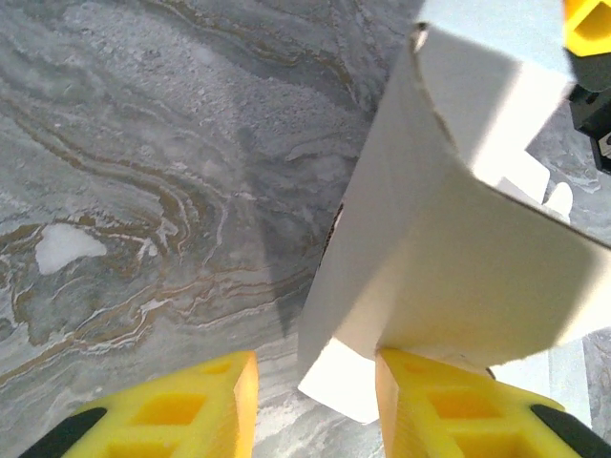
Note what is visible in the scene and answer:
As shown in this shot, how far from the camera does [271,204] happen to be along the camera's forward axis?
185 millimetres

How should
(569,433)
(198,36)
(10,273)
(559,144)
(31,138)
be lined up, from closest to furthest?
(569,433), (10,273), (31,138), (198,36), (559,144)

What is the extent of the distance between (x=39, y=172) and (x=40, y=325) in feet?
0.192

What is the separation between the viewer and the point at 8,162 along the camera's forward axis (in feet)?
0.451

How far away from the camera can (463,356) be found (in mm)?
79

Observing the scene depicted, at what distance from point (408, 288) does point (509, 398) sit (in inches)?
1.00

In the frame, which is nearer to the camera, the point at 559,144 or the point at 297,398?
the point at 297,398

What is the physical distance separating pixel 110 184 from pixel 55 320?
0.056 m

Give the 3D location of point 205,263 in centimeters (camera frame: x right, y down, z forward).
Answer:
(-4.4, 1.4, 15.7)

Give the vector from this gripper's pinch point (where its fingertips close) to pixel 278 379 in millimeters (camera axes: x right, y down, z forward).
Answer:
(-14, 25, 57)

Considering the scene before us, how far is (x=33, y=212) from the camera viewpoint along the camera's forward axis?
5.30 inches

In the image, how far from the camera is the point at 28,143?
0.470 feet

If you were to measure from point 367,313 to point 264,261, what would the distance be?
9.3 centimetres

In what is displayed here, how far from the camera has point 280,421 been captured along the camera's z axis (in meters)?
0.144

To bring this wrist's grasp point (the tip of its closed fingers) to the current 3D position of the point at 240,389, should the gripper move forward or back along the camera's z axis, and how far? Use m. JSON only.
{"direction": "back", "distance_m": 0.018}

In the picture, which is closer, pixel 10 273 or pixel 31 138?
pixel 10 273

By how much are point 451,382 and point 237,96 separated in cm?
17.9

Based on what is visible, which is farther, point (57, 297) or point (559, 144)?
point (559, 144)

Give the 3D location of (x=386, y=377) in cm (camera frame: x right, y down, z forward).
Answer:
(1.6, 3.2, 8.1)

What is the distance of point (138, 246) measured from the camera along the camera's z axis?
0.147m

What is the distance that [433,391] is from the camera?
0.069 m

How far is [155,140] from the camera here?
0.555 feet

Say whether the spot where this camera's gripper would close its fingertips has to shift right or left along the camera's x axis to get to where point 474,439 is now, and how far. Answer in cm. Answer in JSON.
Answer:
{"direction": "right", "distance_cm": 2.4}

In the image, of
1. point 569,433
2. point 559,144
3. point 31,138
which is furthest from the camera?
point 559,144

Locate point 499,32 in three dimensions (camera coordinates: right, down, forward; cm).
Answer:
(3.2, -3.3, 6.3)

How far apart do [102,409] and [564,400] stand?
0.841 feet

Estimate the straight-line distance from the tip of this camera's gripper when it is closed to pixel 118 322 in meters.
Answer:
0.080
